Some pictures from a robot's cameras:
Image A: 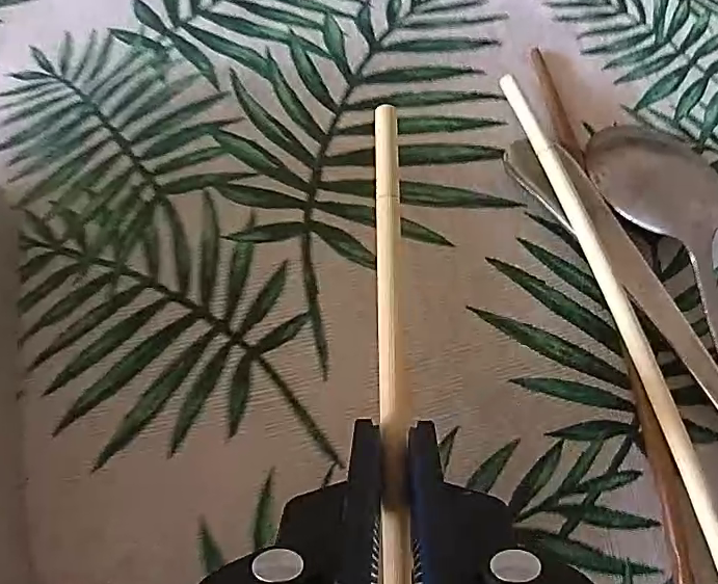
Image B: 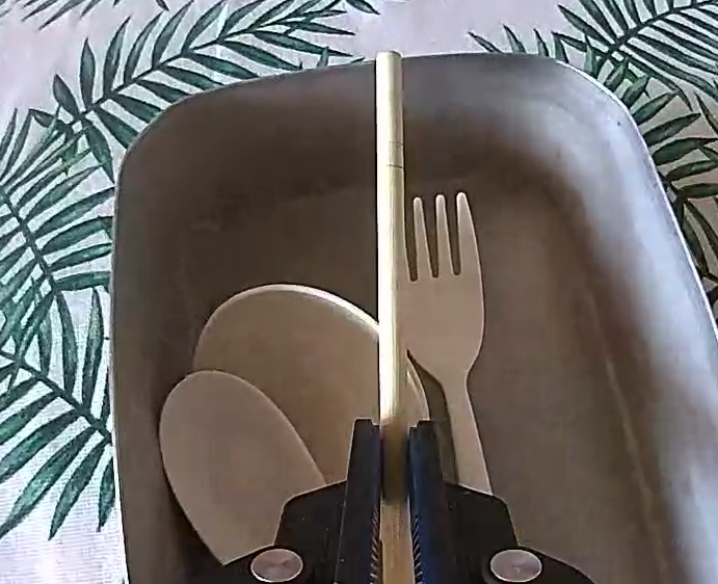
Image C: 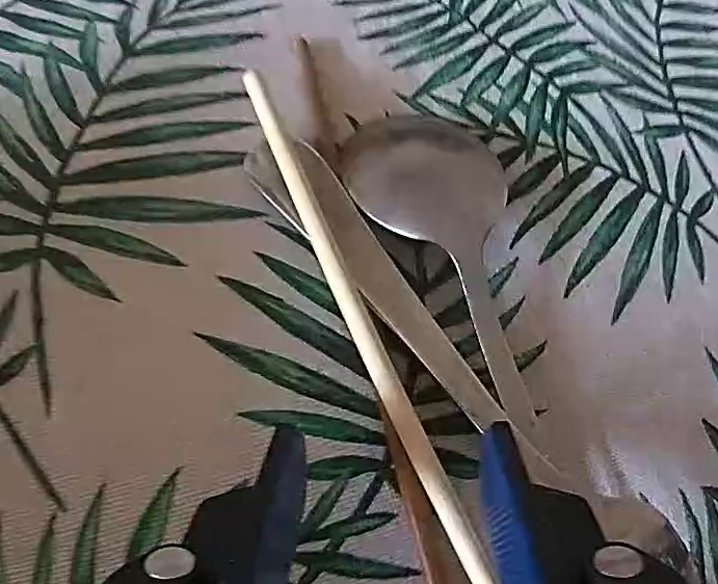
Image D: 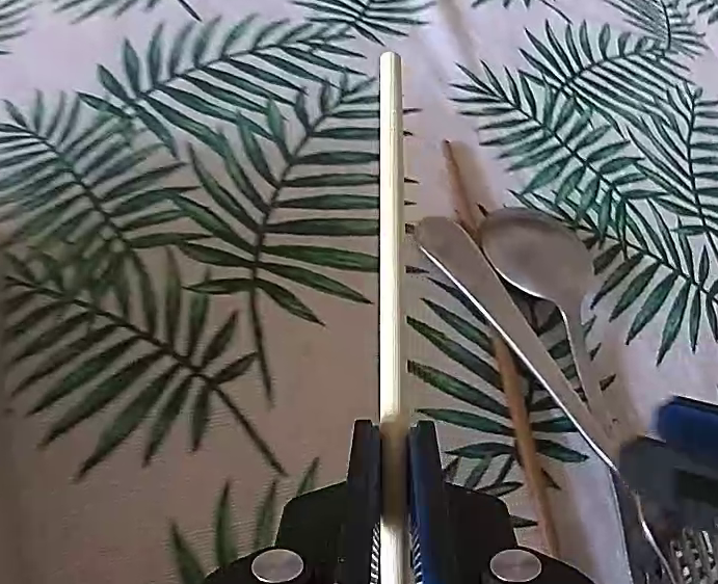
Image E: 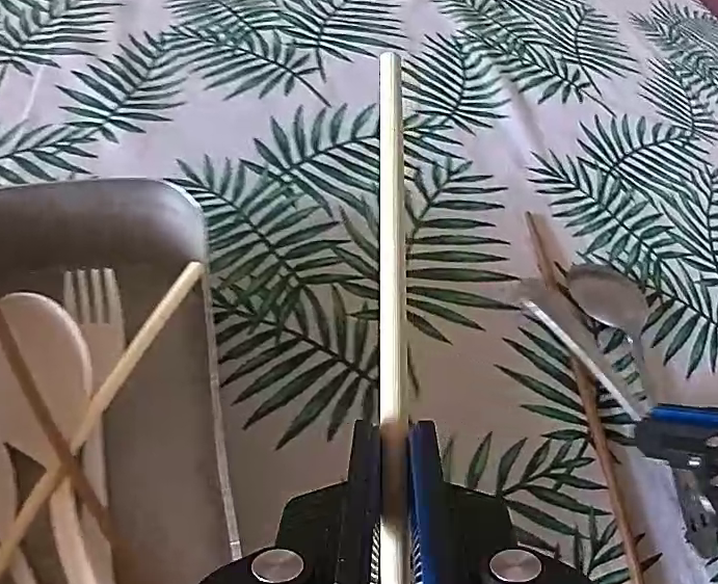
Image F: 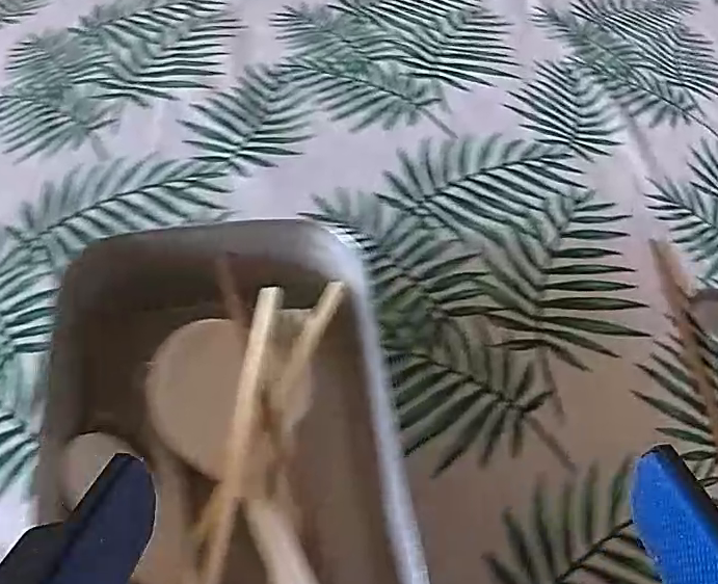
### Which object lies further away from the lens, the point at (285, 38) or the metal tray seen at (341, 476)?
the point at (285, 38)

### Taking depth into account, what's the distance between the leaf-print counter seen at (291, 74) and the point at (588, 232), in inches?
8.5 inches

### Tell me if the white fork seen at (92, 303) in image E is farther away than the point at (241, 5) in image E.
no

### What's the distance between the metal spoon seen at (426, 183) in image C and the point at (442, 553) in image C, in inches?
3.6 inches

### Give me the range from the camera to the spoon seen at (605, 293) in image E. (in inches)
12.0 inches

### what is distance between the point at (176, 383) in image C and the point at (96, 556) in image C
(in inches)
1.7 inches

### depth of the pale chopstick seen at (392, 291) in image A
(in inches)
5.7 inches

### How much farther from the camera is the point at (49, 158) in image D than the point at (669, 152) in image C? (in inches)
1.2 inches

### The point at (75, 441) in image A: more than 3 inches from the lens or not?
yes

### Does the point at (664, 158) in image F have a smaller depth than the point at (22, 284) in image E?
no

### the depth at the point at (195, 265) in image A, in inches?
6.7 inches

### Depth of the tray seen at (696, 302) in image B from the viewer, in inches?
4.8 inches

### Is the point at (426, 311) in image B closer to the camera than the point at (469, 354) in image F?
yes

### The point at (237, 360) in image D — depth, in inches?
7.8 inches

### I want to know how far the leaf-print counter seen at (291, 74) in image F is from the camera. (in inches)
15.9 inches

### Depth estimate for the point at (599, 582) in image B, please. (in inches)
5.7 inches

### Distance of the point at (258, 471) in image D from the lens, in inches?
7.2 inches

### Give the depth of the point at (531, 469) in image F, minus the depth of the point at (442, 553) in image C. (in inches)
4.8 inches

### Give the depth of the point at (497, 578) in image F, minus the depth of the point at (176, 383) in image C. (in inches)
3.3 inches

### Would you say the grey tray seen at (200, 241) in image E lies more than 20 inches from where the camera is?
no

